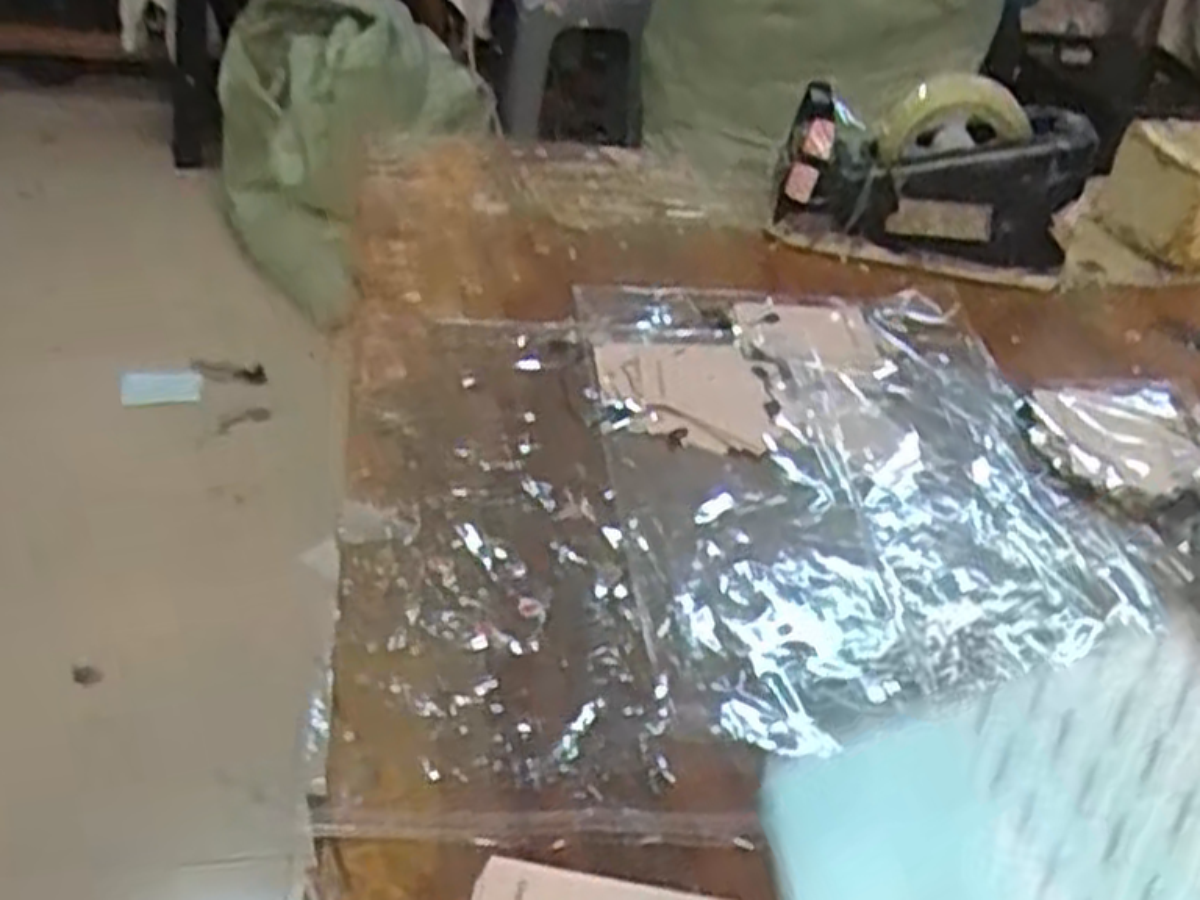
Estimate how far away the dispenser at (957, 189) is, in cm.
79.6
